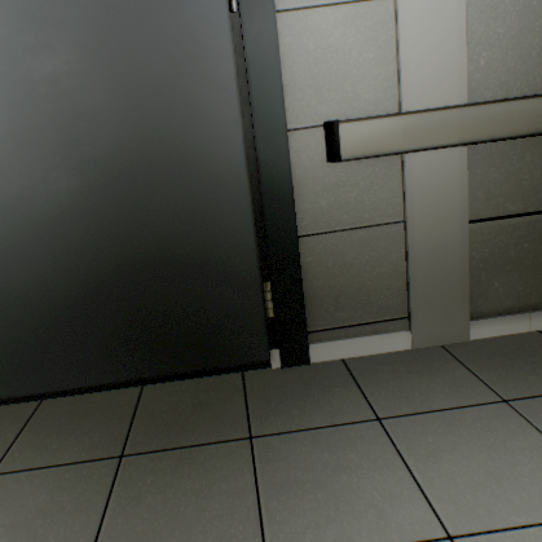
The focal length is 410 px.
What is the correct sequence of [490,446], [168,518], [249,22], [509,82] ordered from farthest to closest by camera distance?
[509,82]
[249,22]
[490,446]
[168,518]

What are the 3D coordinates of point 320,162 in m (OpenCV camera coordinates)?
(0.22, -0.50, 1.87)

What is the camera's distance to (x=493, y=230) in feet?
6.86

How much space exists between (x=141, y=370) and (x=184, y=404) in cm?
30

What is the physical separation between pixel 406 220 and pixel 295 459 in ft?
3.76

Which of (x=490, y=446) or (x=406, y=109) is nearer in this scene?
(x=490, y=446)

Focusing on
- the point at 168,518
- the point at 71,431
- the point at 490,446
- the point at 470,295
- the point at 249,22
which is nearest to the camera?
the point at 168,518

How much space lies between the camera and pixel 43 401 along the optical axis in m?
2.01

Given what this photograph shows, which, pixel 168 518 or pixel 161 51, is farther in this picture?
pixel 161 51

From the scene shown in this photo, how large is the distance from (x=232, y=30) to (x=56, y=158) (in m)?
0.94

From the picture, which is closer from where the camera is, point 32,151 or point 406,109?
point 32,151

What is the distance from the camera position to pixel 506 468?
1.44 meters

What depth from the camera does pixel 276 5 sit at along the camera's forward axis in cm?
166

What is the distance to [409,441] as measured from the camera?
158 cm

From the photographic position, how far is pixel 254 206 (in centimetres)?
188

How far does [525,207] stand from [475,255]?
0.32 metres

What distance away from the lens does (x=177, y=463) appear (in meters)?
1.56

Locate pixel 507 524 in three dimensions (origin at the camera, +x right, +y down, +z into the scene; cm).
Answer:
(64, 68, 126)

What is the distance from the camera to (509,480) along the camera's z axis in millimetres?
1400

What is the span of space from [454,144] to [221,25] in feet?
3.74

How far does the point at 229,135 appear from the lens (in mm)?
1765

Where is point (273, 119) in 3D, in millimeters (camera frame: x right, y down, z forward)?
(5, -665, 1762)

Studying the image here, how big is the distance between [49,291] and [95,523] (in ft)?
3.25
